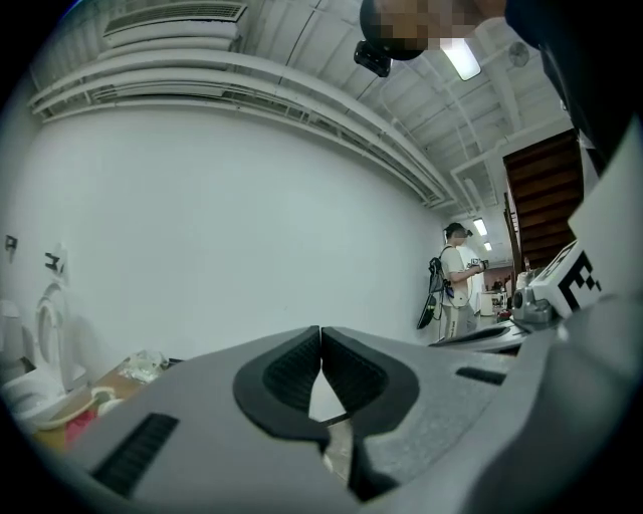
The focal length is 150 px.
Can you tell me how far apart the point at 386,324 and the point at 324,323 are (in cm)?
68.7

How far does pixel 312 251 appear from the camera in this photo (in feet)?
3.536

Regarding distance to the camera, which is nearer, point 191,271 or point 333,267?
point 191,271

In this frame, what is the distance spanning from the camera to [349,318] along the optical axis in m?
1.111

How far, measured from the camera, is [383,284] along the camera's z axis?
4.463 ft

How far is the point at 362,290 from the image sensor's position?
48.20 inches

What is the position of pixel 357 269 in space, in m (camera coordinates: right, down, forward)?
(0.308, 0.112, 1.240)

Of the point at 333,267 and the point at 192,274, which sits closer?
the point at 192,274

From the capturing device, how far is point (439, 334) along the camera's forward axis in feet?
5.909

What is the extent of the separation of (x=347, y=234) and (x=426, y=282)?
4.724 feet

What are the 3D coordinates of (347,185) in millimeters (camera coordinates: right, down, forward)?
(264, -700, 1398)

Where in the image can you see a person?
(457, 277)

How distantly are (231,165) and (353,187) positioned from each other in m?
1.106

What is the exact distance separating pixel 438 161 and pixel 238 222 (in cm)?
242.7

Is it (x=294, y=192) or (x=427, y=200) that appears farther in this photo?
(x=427, y=200)

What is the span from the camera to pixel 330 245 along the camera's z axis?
115.8 centimetres

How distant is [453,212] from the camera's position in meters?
2.511

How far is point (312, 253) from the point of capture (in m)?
1.075
